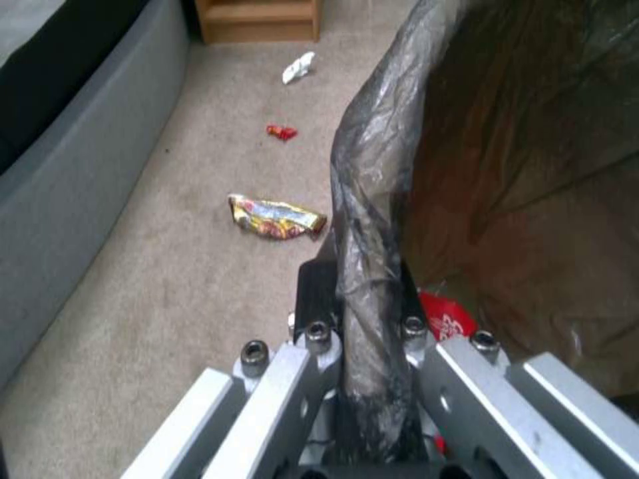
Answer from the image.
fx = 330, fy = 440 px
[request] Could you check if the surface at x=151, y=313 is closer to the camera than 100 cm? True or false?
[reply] True
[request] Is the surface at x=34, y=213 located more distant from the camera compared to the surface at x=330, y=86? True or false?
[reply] False
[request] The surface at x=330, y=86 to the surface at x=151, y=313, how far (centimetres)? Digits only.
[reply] 68.1
